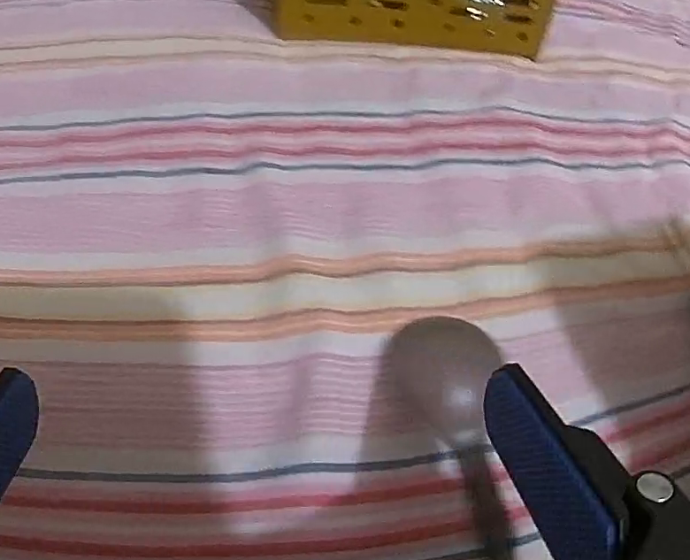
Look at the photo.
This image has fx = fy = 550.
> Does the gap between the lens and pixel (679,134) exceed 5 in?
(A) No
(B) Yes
B
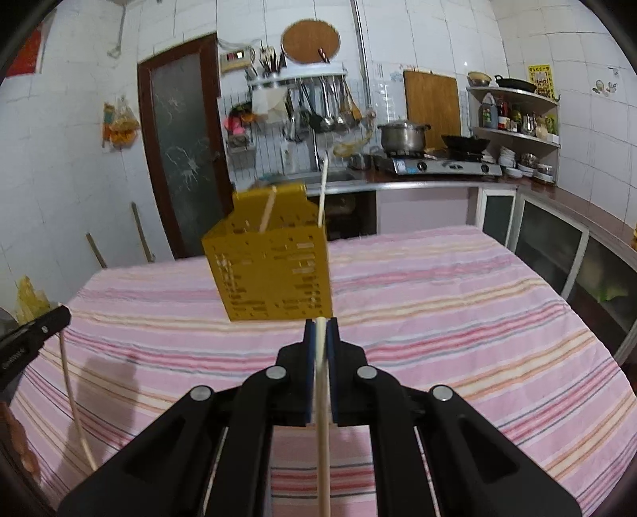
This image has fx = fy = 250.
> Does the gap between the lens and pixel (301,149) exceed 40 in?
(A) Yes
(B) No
A
